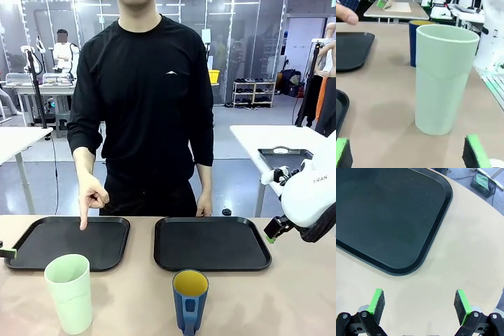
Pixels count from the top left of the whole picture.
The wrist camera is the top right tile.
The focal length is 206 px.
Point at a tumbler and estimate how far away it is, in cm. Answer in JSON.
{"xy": [445, 79], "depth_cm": 26.5}
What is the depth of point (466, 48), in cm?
24.4
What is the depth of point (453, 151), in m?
0.290
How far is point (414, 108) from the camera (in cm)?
38.0
